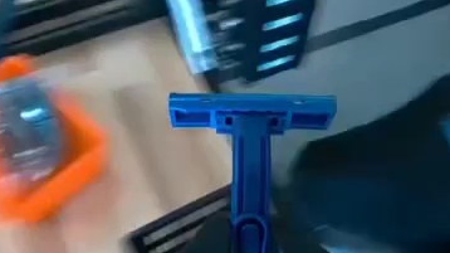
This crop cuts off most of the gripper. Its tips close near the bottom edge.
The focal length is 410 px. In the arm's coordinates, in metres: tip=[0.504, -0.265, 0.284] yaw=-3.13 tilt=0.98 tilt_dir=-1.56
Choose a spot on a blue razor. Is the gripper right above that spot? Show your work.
Blue razor: at (246, 155)
Spot straight below the gripper: (246, 241)
Gap right in the image ≈ -0.001 m
Gap up in the image ≈ 0.012 m
Image right, in the arm's axes = (cos(yaw), sin(yaw)) = (cos(-3.13), sin(-3.13)) = (-1.000, -0.012)
Image up, in the arm's axes = (-sin(yaw), cos(yaw)) = (0.012, -1.000)
Move = gap right × image right + gap up × image up = -0.001 × (-1.000, -0.012) + 0.012 × (0.012, -1.000) = (0.001, -0.012) m
Target = tip + move = (0.504, -0.265) + (0.001, -0.012) = (0.505, -0.277) m
Length of the move = √(0.001² + (-0.012)²) = 0.012 m
Lined up (within 0.02 m)? 0.012 < 0.02, so yes
